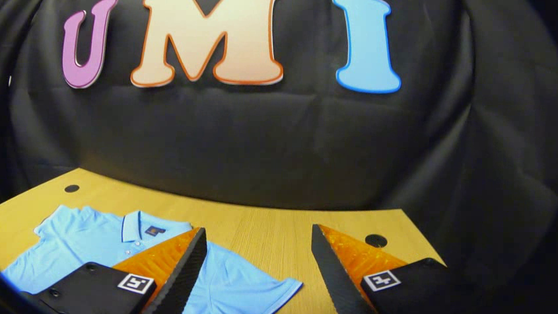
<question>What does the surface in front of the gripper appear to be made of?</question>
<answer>Light-coloured wood</answer>
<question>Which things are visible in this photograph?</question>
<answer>Table, blue garment, dark curtain, coloured letters, gripper fingers</answer>
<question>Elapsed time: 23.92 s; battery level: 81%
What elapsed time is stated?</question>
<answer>The stated elapsed time is 23.92 s.</answer>
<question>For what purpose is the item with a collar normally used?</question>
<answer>Wearing on the upper body</answer>
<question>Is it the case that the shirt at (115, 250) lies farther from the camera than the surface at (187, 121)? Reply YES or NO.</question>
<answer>NO</answer>
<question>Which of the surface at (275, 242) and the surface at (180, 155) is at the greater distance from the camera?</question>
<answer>the surface at (180, 155)</answer>
